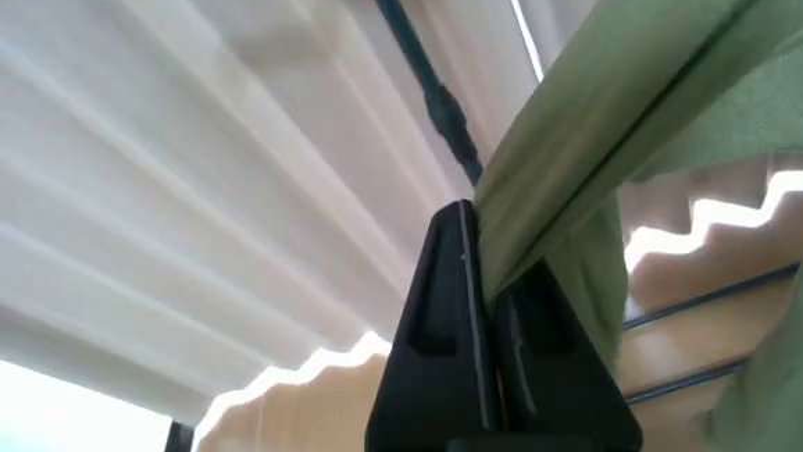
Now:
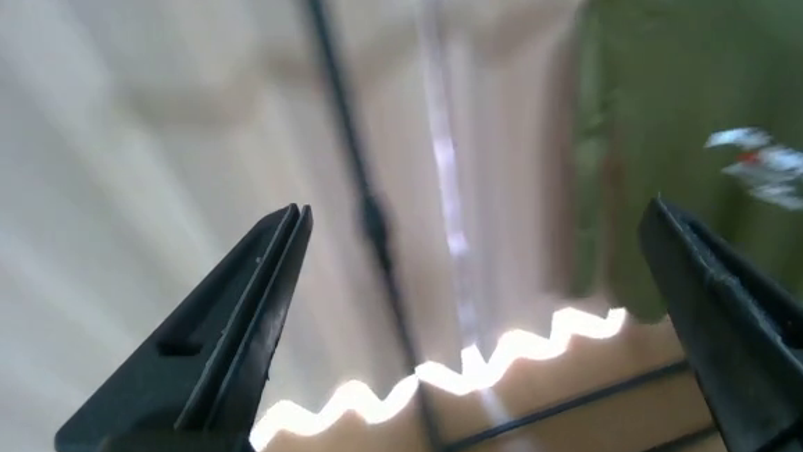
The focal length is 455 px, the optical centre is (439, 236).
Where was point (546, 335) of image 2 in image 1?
[681, 230]
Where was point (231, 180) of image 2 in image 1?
[335, 106]
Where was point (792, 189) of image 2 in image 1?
out of view
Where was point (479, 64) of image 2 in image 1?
out of view
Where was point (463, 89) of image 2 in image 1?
out of view
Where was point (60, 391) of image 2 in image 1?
[251, 302]
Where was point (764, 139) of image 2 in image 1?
out of view
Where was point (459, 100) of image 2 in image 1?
out of view
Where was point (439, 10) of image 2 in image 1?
out of view
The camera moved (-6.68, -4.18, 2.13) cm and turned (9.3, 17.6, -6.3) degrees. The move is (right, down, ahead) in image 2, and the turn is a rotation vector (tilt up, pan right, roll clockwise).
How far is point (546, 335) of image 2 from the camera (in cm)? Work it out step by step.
Same point in image 1: (681, 230)
Lens distortion: small
Corrected for the turn = (681, 230) rotated by (-9.3, -17.6, 6.3) degrees = (520, 319)
Disparity in x = 520 - 546 = -26 px
Pixels from centre = 520 - 439 = 81 px
Depth = (focal length × move right - pixels from centre × move ahead) / disparity = (455 × (-6.68) - 81 × 2.13) / (-26) = (-3039.4 - 172.53) / (-26) = -3211.93 / (-26) = 123.5 cm
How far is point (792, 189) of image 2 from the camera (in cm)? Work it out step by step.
Same point in image 1: out of view, so can't triangulate
Estimated depth ≈ 48.7 cm
